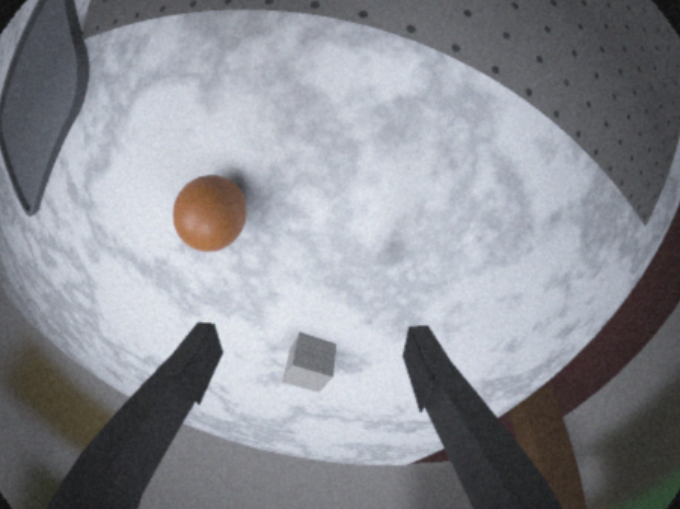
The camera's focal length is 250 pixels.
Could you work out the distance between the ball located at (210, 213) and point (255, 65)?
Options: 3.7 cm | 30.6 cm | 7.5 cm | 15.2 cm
7.5 cm
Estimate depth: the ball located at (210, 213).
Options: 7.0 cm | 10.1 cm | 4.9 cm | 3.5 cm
10.1 cm
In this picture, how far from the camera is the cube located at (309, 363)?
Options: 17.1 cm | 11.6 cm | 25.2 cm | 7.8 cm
17.1 cm
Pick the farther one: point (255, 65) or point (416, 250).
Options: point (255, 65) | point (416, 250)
point (416, 250)
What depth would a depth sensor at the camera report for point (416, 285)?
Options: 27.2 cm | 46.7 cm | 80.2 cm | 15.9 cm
15.9 cm
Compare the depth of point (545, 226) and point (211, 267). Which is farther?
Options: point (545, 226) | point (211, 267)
point (211, 267)
